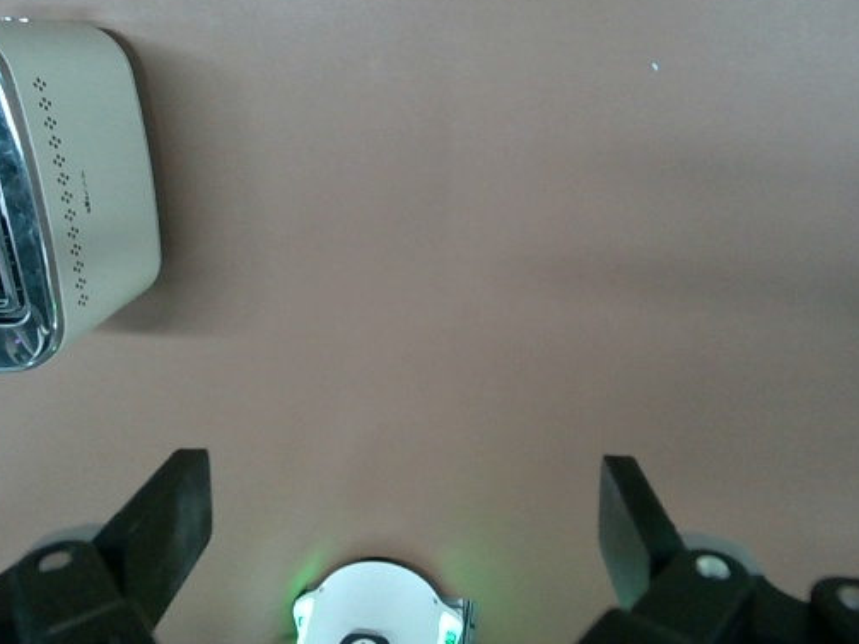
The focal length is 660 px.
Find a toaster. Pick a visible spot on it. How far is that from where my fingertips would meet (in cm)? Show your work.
Where the fingertips would meet: pixel (406, 491), depth ≈ 16.4 cm
Toaster: pixel (26, 212), depth ≈ 45.1 cm
Ahead = object depth - fingertip depth = 45.1 - 16.4 = 28.7 cm
Right of the fingertips ≈ -27.9 cm
Down from the fingertips ≈ -8.2 cm
Straight-line distance = sqrt(ahead^2 + right^2 + down^2) = sqrt(28.7^2 + (-27.9)^2 + (-8.2)^2) = 40.9 cm
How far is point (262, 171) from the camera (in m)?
0.60
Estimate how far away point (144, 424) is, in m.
0.69
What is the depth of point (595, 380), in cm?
64.3
